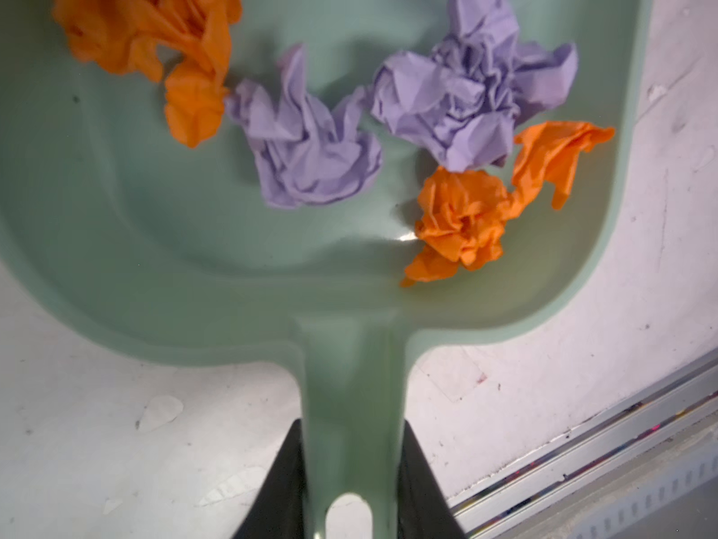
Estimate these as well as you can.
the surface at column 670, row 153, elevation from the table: 0.000 meters
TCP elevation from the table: 0.026 meters
